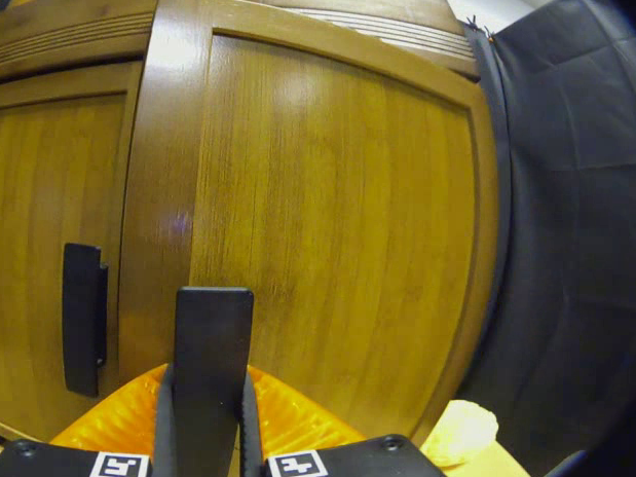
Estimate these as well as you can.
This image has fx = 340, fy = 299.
Checking: how far is pixel (174, 194) from my camera right now in m? Answer: 0.139 m
Guess how far pixel (360, 273) is from the lens. (Unit: m) Answer: 0.196 m
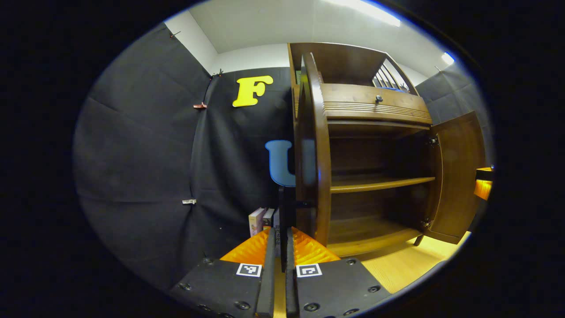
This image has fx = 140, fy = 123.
Checking: how far is pixel (359, 166) from my camera right now in m? Answer: 0.670 m
Guess how far pixel (269, 71) is from the lens. (Unit: m) Answer: 0.929 m
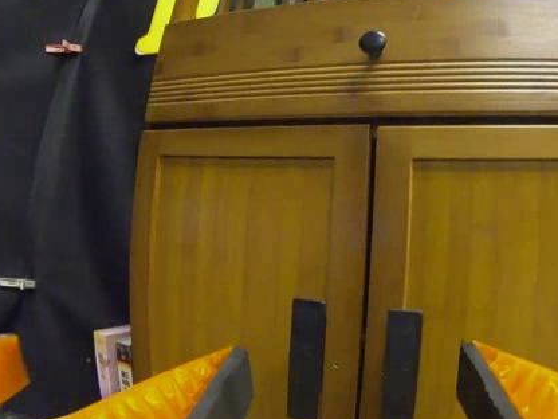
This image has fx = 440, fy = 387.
Checking: how far is pixel (243, 280) from my camera right now in m? Answer: 0.424 m
Guess how far pixel (302, 160) is from the lens. (Unit: m) Answer: 0.403 m
